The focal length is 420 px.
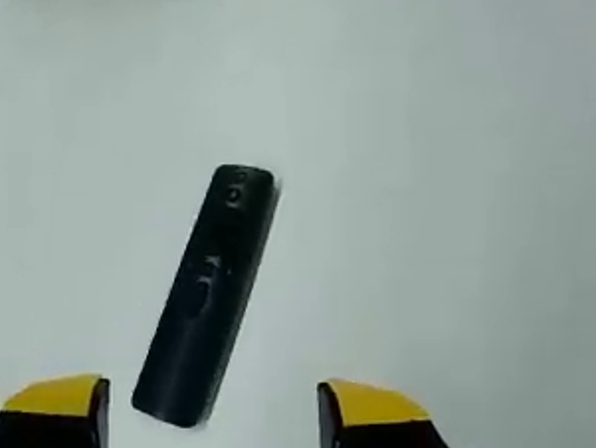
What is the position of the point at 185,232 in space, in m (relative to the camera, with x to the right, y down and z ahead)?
(-0.067, 0.006, 0.245)

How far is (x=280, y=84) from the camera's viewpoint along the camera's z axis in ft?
0.944

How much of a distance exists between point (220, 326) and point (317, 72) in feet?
0.614

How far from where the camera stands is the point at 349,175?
251 mm

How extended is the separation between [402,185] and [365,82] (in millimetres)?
85

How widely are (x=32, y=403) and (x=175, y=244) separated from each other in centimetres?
17.1

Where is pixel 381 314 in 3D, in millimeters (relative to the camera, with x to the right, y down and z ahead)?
(45, 48, 215)

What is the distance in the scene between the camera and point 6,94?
1.067 ft

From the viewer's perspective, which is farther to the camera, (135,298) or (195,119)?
(195,119)

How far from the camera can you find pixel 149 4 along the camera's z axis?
1.160 ft

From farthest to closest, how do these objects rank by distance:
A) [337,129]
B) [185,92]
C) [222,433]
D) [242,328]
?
1. [185,92]
2. [337,129]
3. [242,328]
4. [222,433]

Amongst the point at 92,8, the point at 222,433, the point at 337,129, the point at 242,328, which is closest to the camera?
the point at 222,433

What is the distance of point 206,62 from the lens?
30.5 centimetres

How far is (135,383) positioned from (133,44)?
0.930 ft

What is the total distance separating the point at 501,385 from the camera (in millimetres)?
191

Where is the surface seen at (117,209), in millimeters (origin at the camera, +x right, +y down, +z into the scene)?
(-117, -8, 256)

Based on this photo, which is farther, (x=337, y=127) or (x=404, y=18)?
(x=404, y=18)

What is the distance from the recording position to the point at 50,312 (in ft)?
0.749

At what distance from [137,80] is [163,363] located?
22.5 cm

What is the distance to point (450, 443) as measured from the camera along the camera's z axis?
18.3 cm

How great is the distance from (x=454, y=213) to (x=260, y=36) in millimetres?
203

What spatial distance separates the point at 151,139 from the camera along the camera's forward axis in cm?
27.8

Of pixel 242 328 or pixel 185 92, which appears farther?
pixel 185 92
